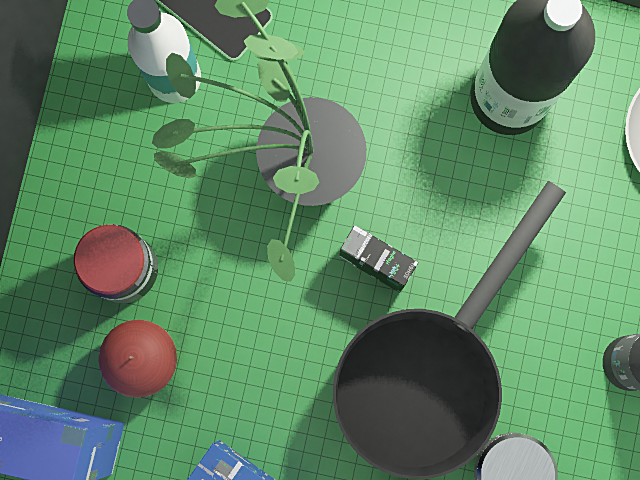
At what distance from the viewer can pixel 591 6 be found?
135.3cm

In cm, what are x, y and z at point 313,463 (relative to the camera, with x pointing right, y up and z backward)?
(-0.7, -24.0, -129.2)

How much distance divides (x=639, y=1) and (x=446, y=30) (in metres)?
0.213

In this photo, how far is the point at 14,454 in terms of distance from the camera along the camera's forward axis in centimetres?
108.5

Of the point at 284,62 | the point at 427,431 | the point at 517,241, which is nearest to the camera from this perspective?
the point at 284,62

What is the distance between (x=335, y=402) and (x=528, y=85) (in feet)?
1.196

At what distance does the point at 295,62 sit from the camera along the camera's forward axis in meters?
1.347

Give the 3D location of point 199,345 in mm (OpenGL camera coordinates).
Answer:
(-131, -115, -1308)

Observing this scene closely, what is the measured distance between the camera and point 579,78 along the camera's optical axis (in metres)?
1.343

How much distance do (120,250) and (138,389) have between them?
0.478 feet

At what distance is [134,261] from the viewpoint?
1220 mm

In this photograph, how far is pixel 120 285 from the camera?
1217 mm

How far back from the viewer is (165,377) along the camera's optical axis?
4.101 feet

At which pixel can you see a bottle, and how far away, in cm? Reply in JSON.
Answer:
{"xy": [157, 46], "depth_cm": 117.1}

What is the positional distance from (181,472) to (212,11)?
509 millimetres

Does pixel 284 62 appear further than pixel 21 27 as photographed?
No

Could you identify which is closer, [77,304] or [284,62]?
[284,62]

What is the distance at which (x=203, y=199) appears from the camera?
4.357 feet

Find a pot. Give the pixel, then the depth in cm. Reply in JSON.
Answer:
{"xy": [430, 374], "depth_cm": 129.9}
